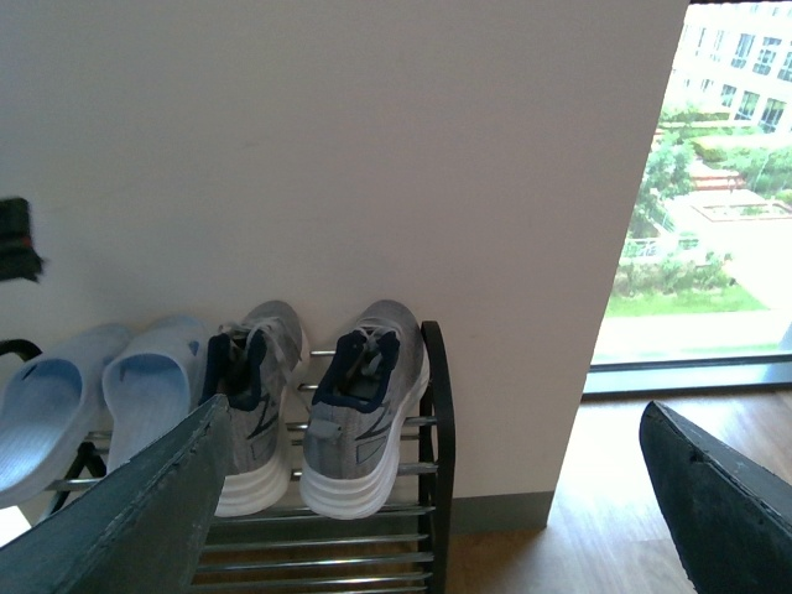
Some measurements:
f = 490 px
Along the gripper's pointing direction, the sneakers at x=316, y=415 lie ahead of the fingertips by 25.5cm.
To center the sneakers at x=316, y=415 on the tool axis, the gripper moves 8.1cm left and 23.8cm down.
